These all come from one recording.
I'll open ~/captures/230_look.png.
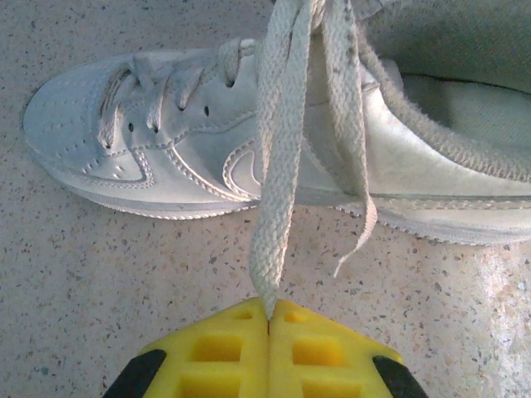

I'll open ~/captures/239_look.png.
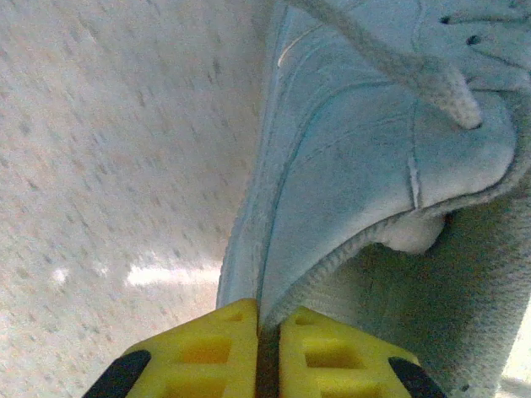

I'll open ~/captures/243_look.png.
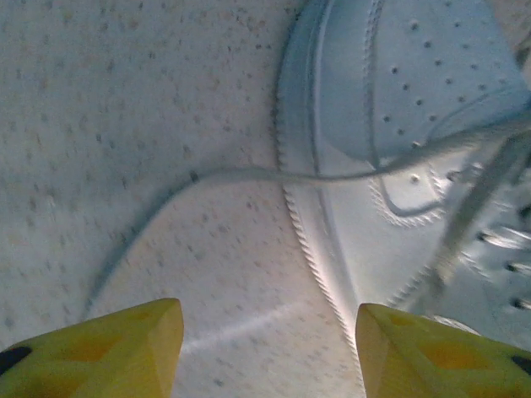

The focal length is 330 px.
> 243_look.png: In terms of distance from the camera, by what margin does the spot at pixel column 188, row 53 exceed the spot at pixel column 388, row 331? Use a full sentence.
The depth gap between the spot at pixel column 388, row 331 and the farther spot at pixel column 188, row 53 is 2.7in.
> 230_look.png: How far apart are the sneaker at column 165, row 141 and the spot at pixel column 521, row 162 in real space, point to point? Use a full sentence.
The estimated distance from the spot at pixel column 521, row 162 to the sneaker at column 165, row 141 is 4.6in.
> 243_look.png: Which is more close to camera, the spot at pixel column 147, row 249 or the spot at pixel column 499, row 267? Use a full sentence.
Between the spot at pixel column 147, row 249 and the spot at pixel column 499, row 267, the one closer to the camera is the spot at pixel column 499, row 267.
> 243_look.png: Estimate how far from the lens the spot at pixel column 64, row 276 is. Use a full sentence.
The distance from the camera to the spot at pixel column 64, row 276 is 5.4in.
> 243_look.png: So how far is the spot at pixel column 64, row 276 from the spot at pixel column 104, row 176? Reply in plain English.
Straight-line distance, the spot at pixel column 64, row 276 to the spot at pixel column 104, row 176: 1.8in.
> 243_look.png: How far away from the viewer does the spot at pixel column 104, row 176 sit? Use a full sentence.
The distance between the camera and the spot at pixel column 104, row 176 comes out to 5.4in.
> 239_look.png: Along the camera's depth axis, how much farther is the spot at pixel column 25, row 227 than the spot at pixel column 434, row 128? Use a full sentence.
Measured from the camera, the spot at pixel column 25, row 227 sits behind the spot at pixel column 434, row 128 by 3.5in.
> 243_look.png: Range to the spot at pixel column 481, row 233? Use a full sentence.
The spot at pixel column 481, row 233 is at a depth of 4.6in.
